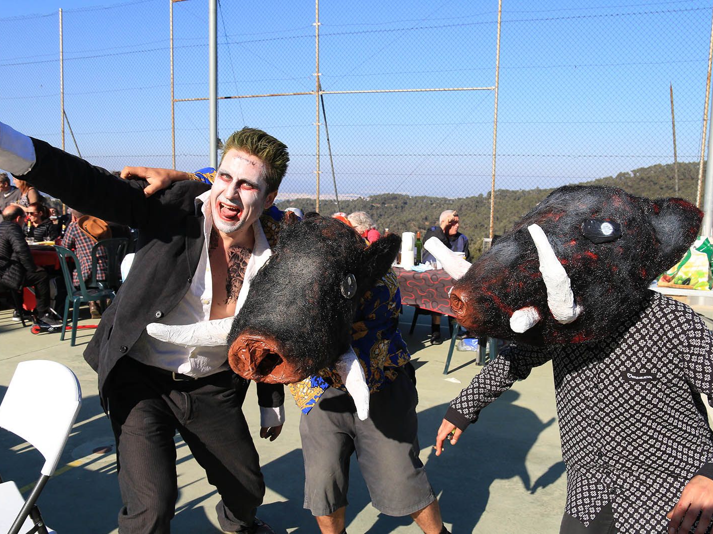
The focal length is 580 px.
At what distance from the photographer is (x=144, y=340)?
2.22 metres

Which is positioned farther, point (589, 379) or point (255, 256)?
point (255, 256)

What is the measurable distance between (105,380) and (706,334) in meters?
1.97

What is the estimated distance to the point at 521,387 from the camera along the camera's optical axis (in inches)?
202

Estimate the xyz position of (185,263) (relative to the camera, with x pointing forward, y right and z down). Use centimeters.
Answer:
(215, -63, -1)

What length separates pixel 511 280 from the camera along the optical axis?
1.49 m

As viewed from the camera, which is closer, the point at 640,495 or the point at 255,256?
the point at 640,495

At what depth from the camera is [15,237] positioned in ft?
22.6

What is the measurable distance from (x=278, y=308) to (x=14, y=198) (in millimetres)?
10356

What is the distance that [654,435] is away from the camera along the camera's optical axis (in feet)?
5.48

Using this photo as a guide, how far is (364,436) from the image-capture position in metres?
2.41

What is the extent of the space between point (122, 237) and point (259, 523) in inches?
199

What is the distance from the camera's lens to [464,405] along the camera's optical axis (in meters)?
2.10

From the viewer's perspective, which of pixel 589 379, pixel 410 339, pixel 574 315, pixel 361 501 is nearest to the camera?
pixel 574 315

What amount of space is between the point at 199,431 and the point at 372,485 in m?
0.75

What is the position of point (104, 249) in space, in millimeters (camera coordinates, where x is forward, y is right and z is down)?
(6607, -2849, -199)

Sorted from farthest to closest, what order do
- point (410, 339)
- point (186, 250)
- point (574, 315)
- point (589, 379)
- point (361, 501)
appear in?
point (410, 339) → point (361, 501) → point (186, 250) → point (589, 379) → point (574, 315)

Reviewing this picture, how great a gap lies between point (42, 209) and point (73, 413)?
7568 mm

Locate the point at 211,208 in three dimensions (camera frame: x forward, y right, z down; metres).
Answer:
(2.14, -0.53, -0.21)

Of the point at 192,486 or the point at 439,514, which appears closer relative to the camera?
the point at 439,514

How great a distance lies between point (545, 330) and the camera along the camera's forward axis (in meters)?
1.54

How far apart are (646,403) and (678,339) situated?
209mm

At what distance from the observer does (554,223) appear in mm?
1575
